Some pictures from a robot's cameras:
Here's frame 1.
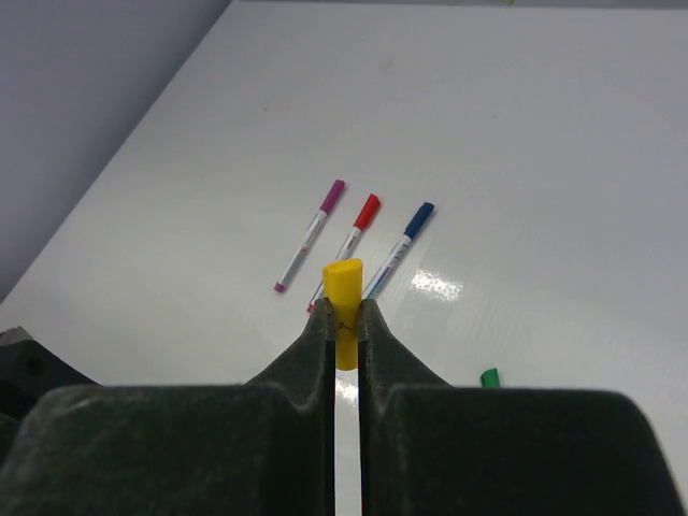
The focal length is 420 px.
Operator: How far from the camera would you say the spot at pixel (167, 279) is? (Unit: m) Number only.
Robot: 0.505
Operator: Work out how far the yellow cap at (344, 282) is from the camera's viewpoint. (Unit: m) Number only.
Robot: 0.133
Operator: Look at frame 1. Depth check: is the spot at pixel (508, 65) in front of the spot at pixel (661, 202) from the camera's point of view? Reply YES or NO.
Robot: NO
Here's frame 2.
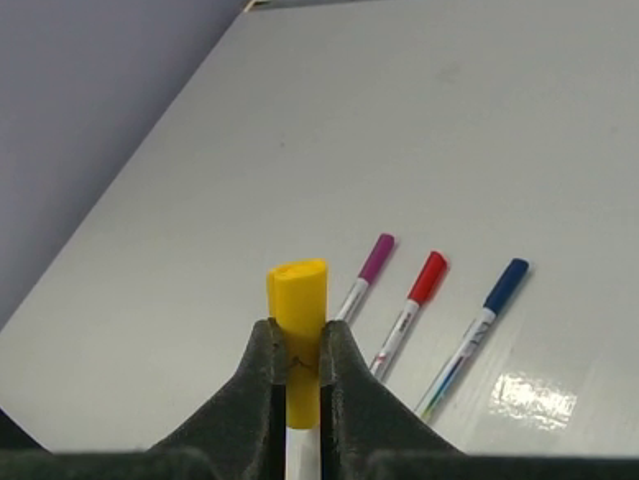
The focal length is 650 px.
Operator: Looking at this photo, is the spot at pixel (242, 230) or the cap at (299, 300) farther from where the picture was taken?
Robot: spot at pixel (242, 230)
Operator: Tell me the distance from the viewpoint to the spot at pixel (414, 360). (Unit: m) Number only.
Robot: 0.430
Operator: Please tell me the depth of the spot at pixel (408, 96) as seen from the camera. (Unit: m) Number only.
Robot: 0.602
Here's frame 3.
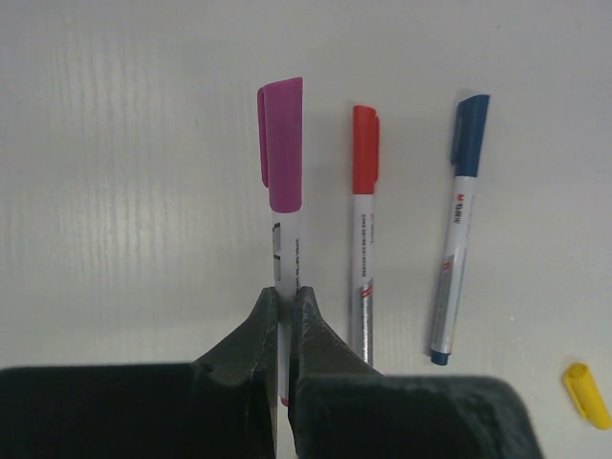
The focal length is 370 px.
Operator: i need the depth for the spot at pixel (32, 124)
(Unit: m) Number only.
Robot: 0.159
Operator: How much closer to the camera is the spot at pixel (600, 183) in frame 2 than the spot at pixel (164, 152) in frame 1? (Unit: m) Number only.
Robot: 0.171
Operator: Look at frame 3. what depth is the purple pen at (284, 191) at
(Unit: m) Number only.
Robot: 0.118
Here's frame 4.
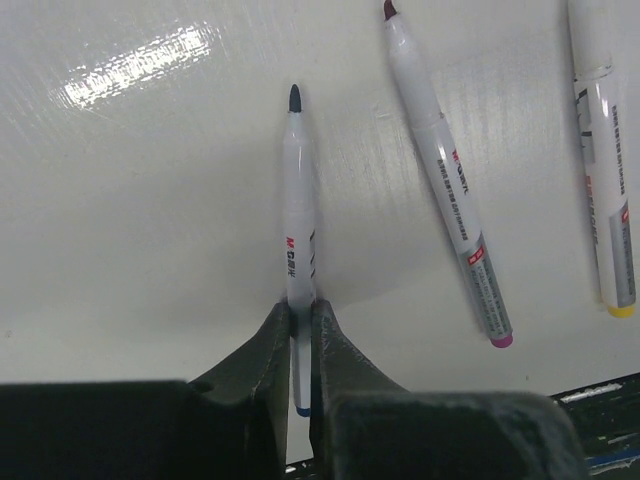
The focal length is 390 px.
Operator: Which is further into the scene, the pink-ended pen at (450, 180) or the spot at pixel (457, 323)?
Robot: spot at pixel (457, 323)
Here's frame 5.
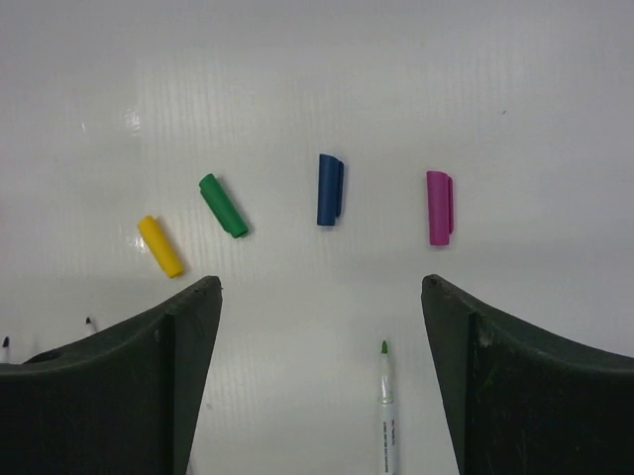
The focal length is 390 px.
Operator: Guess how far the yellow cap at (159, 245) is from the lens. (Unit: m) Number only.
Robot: 0.247
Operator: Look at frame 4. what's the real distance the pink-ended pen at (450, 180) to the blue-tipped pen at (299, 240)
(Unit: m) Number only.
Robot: 0.050
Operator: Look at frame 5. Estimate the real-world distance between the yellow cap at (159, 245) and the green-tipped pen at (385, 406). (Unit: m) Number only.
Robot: 0.171
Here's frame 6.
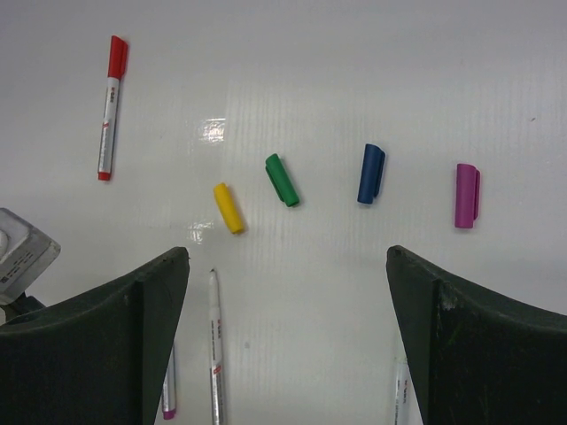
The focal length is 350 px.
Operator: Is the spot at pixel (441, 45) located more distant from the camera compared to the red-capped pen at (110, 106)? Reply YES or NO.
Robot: NO
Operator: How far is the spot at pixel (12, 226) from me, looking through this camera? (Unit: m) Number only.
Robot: 0.188
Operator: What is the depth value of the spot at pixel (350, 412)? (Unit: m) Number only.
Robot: 0.244
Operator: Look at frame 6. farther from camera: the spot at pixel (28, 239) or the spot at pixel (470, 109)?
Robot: spot at pixel (470, 109)
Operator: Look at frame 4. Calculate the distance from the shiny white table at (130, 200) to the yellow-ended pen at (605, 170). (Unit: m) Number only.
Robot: 0.150
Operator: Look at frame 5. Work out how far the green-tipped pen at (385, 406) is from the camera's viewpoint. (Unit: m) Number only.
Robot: 0.230
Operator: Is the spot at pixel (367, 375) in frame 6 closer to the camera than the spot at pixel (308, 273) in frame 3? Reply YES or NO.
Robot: NO
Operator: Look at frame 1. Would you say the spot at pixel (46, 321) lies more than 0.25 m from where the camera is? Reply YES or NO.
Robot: YES
